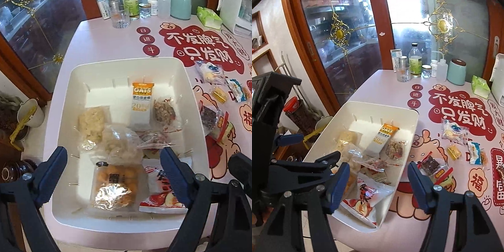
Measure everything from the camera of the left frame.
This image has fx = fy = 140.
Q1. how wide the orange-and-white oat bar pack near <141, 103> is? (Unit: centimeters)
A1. Approximately 4.0 cm.

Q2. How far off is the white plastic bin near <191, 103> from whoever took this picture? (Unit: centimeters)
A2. Somewhere near 21.8 cm.

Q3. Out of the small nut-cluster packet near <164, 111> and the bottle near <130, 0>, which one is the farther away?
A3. I think the bottle.

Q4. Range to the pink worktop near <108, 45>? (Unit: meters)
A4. Approximately 0.441 m.

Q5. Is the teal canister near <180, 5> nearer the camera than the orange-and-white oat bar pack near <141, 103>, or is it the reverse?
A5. Looks like the orange-and-white oat bar pack.

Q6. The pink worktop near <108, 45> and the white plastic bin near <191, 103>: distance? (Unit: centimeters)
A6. ~34.8 cm

